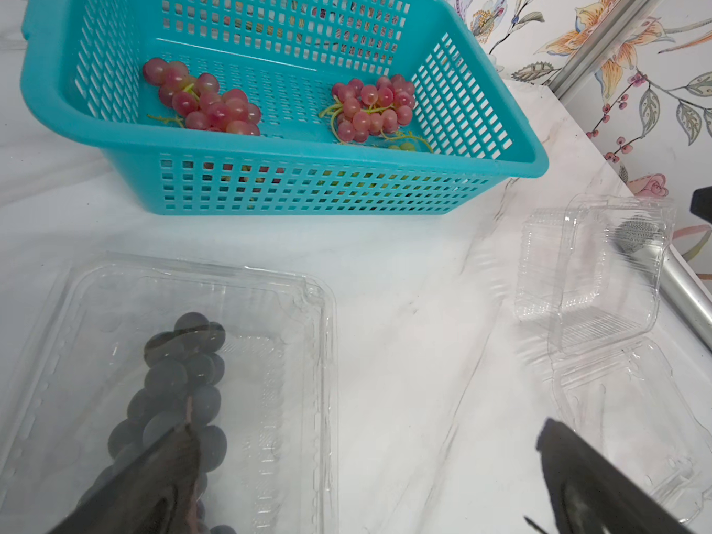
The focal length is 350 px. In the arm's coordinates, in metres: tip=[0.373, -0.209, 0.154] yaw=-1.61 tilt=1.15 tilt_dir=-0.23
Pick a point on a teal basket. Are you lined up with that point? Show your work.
Teal basket: pixel (269, 13)
Going straight down, the gripper lands at: (275, 486)
Error right in the image ≈ -0.075 m
Error up in the image ≈ 0.370 m
Image right, in the arm's axes = (cos(yaw), sin(yaw)) = (cos(-1.61), sin(-1.61)) = (-0.039, -0.999)
Image up, in the arm's axes = (-sin(yaw), cos(yaw)) = (0.999, -0.039)
Move = error right * image right + error up * image up = -0.075 * (-0.039, -0.999) + 0.370 * (0.999, -0.039) = (0.373, 0.060) m
Target = tip + move = (0.373, -0.209) + (0.373, 0.060) = (0.746, -0.149) m
Length of the move = sqrt(0.373^2 + 0.060^2) = 0.378 m
Lined up (within 0.02 m)? 0.378 >= 0.02, so no
